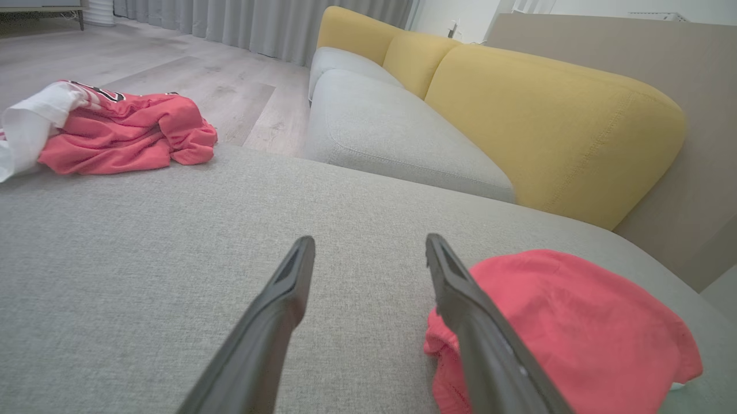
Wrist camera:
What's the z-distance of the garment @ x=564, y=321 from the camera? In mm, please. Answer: 217 mm
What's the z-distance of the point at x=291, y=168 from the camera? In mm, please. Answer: 390 mm
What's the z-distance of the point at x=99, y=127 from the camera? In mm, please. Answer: 271 mm
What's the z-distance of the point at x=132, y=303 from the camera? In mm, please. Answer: 175 mm
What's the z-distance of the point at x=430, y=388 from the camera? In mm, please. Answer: 189 mm
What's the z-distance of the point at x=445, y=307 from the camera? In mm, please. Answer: 83 mm
